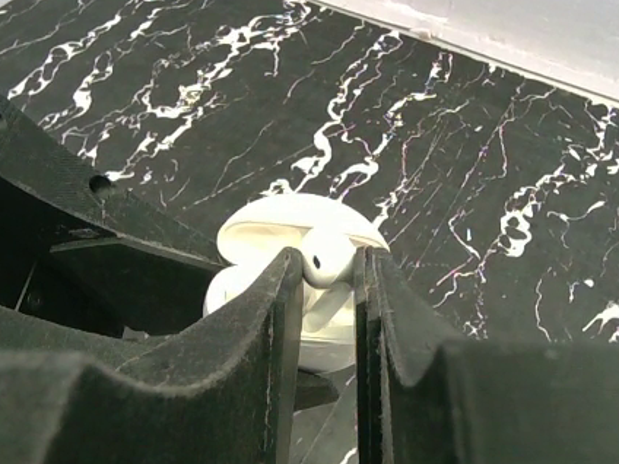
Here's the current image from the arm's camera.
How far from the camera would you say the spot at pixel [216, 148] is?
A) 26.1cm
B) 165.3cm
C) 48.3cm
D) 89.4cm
C) 48.3cm

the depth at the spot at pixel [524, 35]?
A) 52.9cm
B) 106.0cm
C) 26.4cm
A) 52.9cm

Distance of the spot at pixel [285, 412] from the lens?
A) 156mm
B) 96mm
B) 96mm

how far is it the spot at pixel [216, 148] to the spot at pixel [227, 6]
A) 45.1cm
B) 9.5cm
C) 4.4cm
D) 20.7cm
D) 20.7cm

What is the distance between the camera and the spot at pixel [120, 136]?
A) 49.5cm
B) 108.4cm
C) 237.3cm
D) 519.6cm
A) 49.5cm

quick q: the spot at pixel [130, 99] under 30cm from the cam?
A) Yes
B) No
B) No

